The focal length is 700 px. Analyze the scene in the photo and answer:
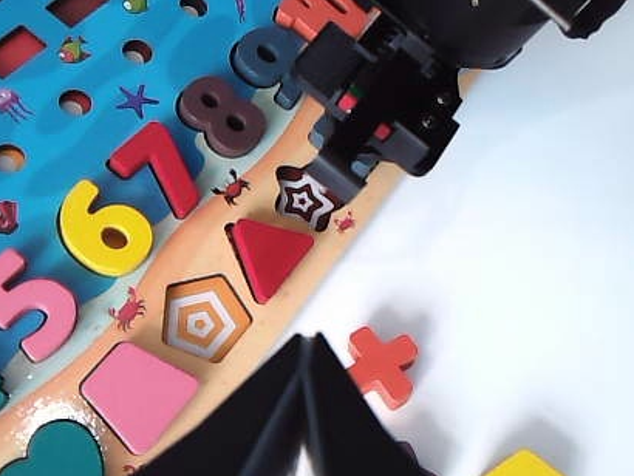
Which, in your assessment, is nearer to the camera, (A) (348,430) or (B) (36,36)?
(A) (348,430)

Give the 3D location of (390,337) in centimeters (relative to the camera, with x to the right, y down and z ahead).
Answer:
(3.3, 4.5, 31.3)

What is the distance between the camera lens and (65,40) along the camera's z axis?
328 mm

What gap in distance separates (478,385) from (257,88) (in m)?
0.179

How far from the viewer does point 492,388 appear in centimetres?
30.6

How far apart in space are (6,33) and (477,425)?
26.9 centimetres

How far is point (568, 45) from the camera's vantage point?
0.417 m

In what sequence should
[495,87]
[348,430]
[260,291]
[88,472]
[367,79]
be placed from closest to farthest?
[348,430]
[367,79]
[88,472]
[260,291]
[495,87]

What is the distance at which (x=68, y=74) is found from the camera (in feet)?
1.059

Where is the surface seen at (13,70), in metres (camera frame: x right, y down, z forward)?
(-0.133, -0.074, 0.316)

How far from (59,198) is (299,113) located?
0.401ft

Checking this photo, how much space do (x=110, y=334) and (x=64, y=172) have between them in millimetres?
73

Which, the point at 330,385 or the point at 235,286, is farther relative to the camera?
the point at 235,286

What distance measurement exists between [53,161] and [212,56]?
94mm

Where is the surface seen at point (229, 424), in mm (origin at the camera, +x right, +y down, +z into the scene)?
(-11, 23, 85)

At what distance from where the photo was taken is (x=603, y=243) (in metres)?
0.350

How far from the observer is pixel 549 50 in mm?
414

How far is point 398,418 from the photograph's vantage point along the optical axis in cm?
29.6

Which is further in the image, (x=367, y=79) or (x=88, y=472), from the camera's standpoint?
(x=88, y=472)

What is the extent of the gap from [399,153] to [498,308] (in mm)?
131

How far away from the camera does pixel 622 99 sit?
15.71 inches

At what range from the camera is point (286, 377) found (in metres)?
0.098

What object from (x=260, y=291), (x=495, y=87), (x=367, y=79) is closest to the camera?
(x=367, y=79)
